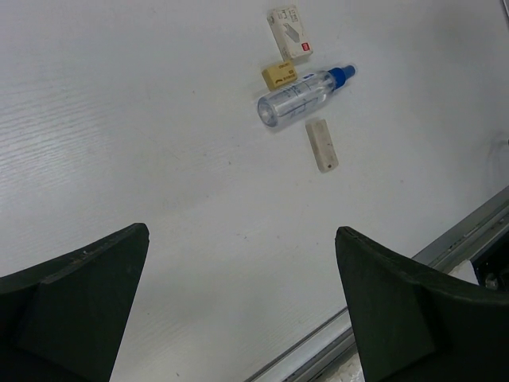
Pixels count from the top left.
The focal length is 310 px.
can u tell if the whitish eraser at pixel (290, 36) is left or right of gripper right
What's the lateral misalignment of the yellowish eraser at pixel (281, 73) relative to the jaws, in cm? 3.6 cm right
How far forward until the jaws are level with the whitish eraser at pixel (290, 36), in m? 0.254 m
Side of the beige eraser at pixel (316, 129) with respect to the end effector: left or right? right
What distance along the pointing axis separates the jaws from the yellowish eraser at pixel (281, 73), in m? 0.219 m
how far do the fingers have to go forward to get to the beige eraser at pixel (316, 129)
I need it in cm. 18.6 cm
